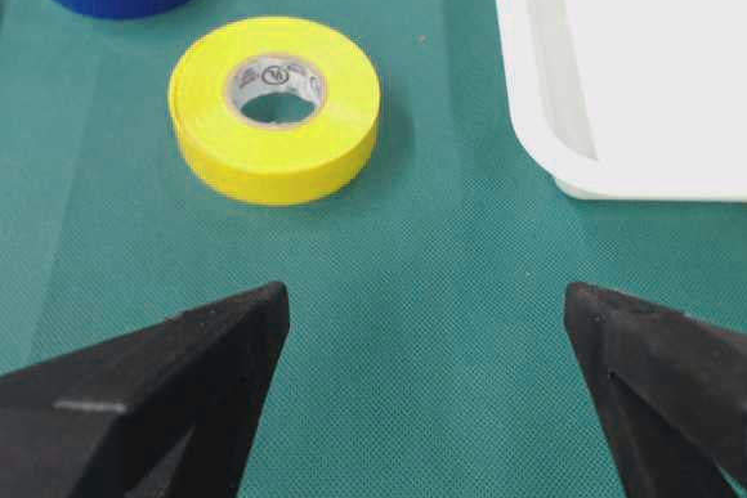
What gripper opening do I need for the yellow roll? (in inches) about 2.8 in
